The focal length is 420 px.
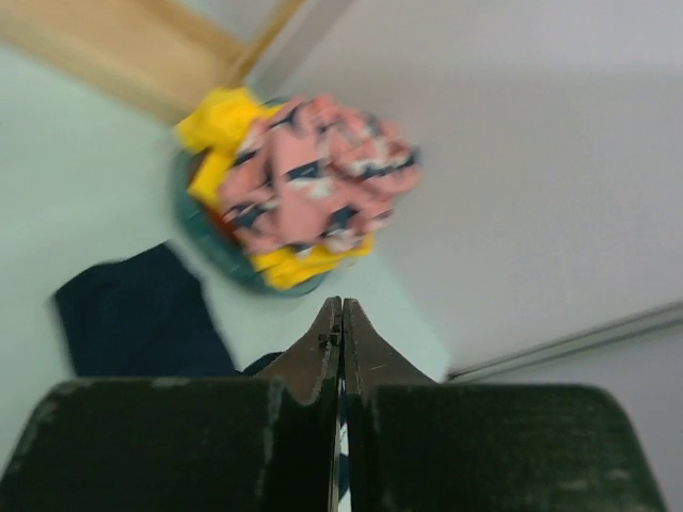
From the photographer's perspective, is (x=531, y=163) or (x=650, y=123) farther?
(x=531, y=163)

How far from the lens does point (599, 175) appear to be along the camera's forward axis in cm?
60.5

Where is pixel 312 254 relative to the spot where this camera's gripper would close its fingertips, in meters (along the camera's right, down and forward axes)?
(-0.041, -0.022, 0.369)

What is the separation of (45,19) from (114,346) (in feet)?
1.539

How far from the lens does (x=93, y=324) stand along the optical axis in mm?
431

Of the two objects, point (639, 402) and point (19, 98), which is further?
point (639, 402)

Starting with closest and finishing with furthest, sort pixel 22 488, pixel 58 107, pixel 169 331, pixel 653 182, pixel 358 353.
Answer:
pixel 22 488 → pixel 358 353 → pixel 169 331 → pixel 58 107 → pixel 653 182

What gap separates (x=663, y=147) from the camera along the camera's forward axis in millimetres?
557

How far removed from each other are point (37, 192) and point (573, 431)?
1.876 feet

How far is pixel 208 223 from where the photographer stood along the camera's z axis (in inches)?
19.49

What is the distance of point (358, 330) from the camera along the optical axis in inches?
4.30

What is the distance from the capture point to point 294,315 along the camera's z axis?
0.631 metres

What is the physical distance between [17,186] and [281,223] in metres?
0.290

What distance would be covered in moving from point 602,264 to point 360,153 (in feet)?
1.392

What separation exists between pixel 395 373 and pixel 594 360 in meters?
0.717

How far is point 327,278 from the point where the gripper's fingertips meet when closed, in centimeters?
57.1

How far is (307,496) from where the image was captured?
0.060 meters

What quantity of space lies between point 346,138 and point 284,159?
0.135 meters

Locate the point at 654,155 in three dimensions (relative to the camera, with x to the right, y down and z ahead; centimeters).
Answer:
(42.3, -14.2, 56.5)

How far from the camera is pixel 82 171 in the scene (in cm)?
50.9

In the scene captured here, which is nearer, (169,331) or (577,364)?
(169,331)

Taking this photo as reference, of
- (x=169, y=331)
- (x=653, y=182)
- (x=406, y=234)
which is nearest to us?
(x=169, y=331)

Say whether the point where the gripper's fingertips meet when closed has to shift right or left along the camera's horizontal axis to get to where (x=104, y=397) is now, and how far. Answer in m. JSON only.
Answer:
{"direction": "left", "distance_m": 0.019}

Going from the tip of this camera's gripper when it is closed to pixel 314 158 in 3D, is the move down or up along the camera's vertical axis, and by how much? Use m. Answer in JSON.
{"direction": "up", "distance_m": 0.132}

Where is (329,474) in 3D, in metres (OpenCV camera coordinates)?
(-0.003, 0.033, 0.064)

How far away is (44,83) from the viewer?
20.68 inches

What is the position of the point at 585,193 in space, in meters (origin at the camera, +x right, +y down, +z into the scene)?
(0.361, -0.098, 0.625)
